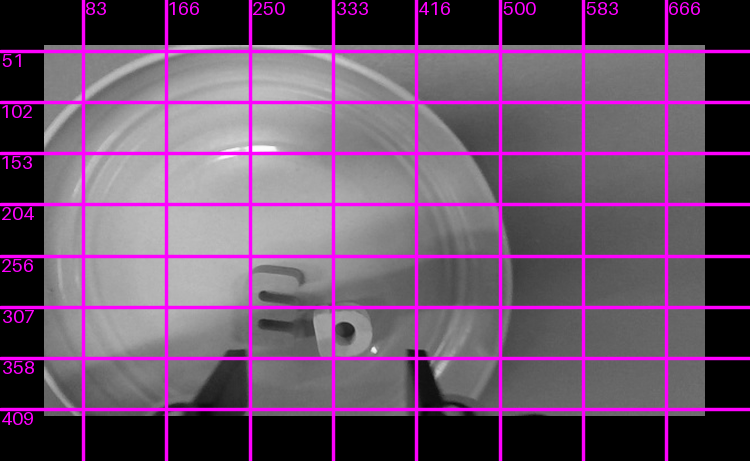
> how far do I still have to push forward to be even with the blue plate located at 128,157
1.2 centimeters.
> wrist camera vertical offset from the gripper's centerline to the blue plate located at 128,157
Up by 8.1 centimeters.
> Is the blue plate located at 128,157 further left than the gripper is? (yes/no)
Yes.
